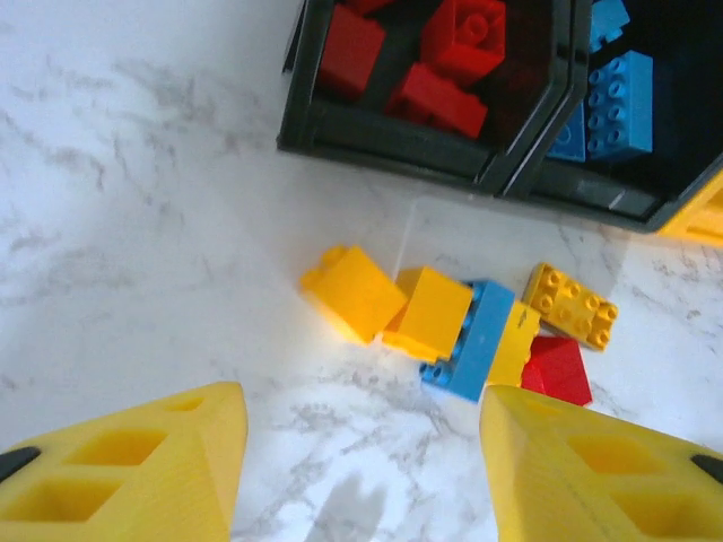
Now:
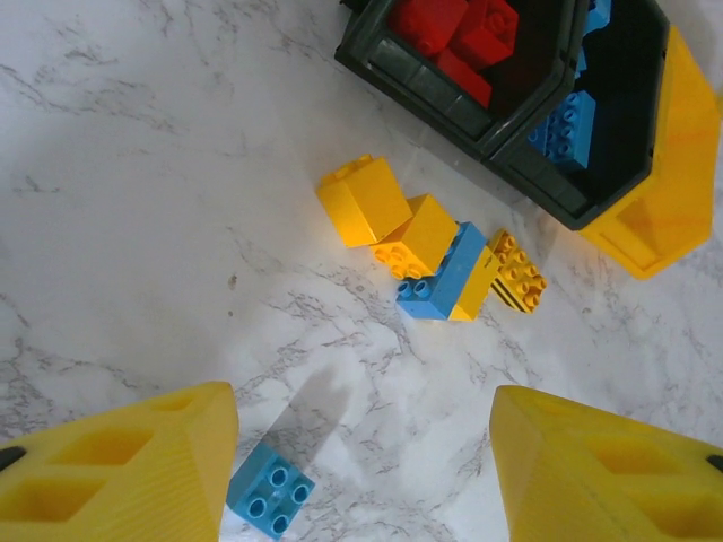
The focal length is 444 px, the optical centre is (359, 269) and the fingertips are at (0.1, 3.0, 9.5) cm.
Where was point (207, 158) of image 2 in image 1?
[172, 298]
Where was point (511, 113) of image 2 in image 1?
[512, 140]
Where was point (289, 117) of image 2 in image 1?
[252, 222]
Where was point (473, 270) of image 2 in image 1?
[503, 335]
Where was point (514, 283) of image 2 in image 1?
[571, 324]
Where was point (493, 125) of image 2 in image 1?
[492, 159]
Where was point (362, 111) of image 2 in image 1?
[336, 181]
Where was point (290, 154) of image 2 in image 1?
[262, 261]
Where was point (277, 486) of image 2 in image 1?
out of view
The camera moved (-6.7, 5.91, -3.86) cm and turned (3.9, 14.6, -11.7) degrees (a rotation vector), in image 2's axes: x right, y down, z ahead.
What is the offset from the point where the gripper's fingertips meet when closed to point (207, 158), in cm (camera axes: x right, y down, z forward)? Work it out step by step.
In image 1: (172, 298)
Lens distortion: small
With the camera's turn undone = (172, 298) rotated by (-3.9, -14.6, 11.7) degrees = (13, 278)
Shift in x = 13 − 207 = -194 px
Pixels from centre = 13 − 359 = -346 px
Depth = (focal length × move right − pixels from centre × move ahead) ÷ shift = (444 × (-6.7) − (-346) × (-3.86)) ÷ (-194) = (-2974.8 − 1335.56) ÷ (-194) = -4310.36 ÷ (-194) = 22.2 cm
Right of the camera = (x − centre x) × depth ÷ focal length = (207 − 359) × 22.2 ÷ 444 = -7.6 cm
Down from the camera = (y − centre y) × depth ÷ focal length = (158 − 269) × 22.2 ÷ 444 = -5.5 cm
From the fingertips = (right, down, depth) − fingertips = (-7.6, -5.5, 22.2) − (0.1, 3.0, 9.5) = (-7.7, -8.5, 12.7) cm
Between the fingers? no
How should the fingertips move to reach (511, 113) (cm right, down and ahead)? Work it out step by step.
In image 1: (512, 140)
Lens distortion: small
With the camera's turn undone = (512, 140) rotated by (-3.9, -14.6, 11.7) degrees = (411, 199)
Shift in x = 411 − 511 = -100 px
Pixels from centre = 411 − 359 = 52 px
Depth = (focal length × move right − pixels from centre × move ahead) ÷ shift = (444 × (-6.7) − 52 × (-3.86)) ÷ (-100) = (-2974.8 − (-200.72)) ÷ (-100) = -2774.08 ÷ (-100) = 27.7 cm
Right of the camera = (x − centre x) × depth ÷ focal length = (511 − 359) × 27.7 ÷ 444 = 9.5 cm
Down from the camera = (y − centre y) × depth ÷ focal length = (113 − 269) × 27.7 ÷ 444 = -9.7 cm
From the fingertips = (right, down, depth) − fingertips = (9.5, -9.7, 27.7) − (0.1, 3.0, 9.5) = (9.4, -12.7, 18.2) cm
Between the fingers? no
